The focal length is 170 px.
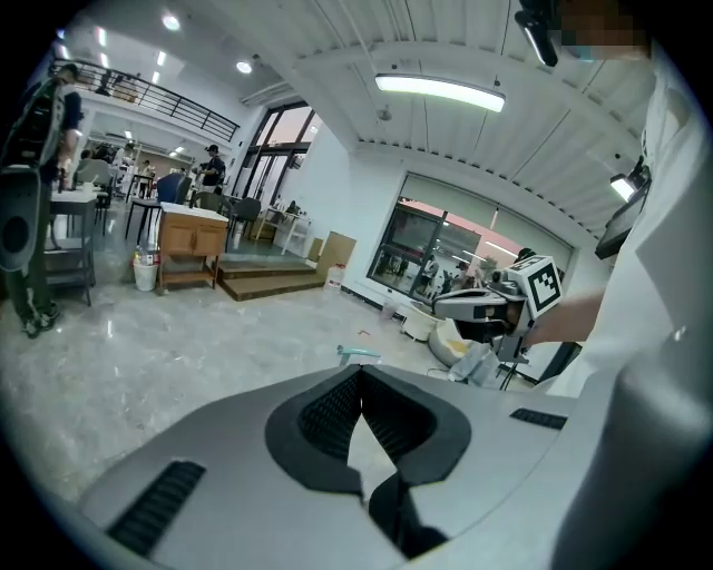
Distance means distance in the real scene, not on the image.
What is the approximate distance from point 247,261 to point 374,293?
2122mm

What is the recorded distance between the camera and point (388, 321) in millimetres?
2648

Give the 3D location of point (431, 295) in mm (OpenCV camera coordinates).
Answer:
(1376, 205, 2970)

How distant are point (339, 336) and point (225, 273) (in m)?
1.43

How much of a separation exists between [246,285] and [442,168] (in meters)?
3.51

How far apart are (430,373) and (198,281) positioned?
9.031 ft

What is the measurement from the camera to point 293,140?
377.4 centimetres

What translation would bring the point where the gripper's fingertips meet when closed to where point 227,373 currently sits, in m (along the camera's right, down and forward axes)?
(-0.783, 0.482, 0.689)

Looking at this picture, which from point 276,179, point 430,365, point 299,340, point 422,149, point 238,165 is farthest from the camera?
point 238,165

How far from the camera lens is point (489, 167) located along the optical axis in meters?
2.00

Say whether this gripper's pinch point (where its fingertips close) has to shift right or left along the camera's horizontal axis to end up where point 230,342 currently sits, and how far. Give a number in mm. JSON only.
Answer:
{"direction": "left", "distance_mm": 926}

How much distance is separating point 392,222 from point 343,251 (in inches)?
42.62

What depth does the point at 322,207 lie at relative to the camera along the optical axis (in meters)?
3.26

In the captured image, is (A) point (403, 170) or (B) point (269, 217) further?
(B) point (269, 217)

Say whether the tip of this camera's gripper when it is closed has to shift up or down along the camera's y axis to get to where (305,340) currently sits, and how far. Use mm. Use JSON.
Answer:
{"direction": "down", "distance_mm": 448}

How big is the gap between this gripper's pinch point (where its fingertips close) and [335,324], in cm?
188.2

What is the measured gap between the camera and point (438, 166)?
2467mm

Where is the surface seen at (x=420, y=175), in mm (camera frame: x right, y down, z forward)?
(1171, -2023, 2703)

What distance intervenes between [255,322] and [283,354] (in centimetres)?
43.9

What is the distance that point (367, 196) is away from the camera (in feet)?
9.71

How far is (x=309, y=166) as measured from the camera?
330.1cm

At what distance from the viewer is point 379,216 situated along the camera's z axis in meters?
2.92

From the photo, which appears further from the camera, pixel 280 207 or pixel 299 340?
pixel 280 207

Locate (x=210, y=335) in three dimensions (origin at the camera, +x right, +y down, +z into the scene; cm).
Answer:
(-106.4, 37.2, 97.0)

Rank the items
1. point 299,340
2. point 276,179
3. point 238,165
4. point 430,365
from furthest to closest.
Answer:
point 238,165 > point 276,179 > point 430,365 > point 299,340

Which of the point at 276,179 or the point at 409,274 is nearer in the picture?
the point at 409,274

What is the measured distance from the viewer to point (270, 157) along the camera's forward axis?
408.5cm
